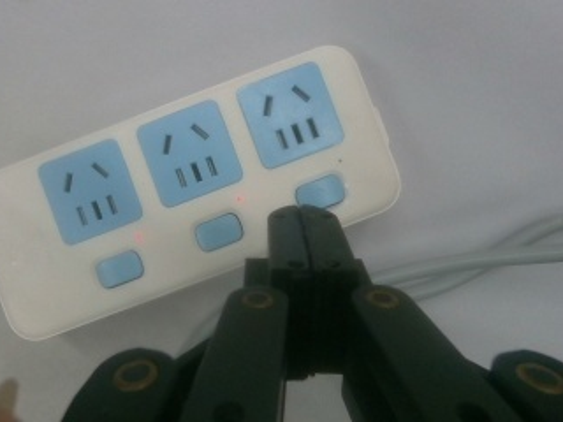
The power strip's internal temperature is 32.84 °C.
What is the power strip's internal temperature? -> 32.84 °C
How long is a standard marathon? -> A standard marathon is about 42.2 kilometres long.
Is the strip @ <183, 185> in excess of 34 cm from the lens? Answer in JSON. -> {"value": false}
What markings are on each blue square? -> Each has dark slots, with two slanted ones above a row of three.
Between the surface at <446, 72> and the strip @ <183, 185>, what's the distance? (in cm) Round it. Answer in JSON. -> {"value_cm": 13}
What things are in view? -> Power strip, grey cable, black gripper, pale surface
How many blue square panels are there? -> Three
